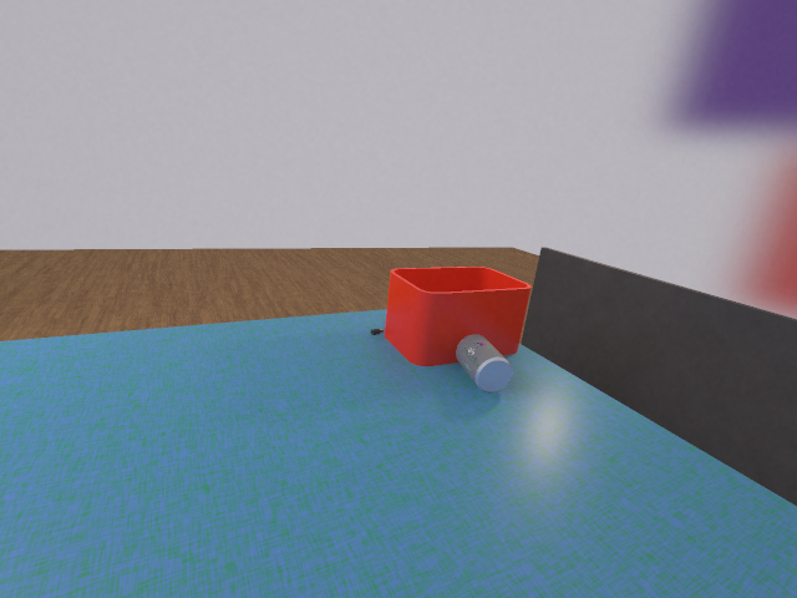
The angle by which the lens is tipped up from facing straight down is 72°.
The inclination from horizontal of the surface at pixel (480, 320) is 90°.
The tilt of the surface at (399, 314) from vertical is 0°.
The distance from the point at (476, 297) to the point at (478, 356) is 0.135 m.
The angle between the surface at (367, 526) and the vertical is 90°.
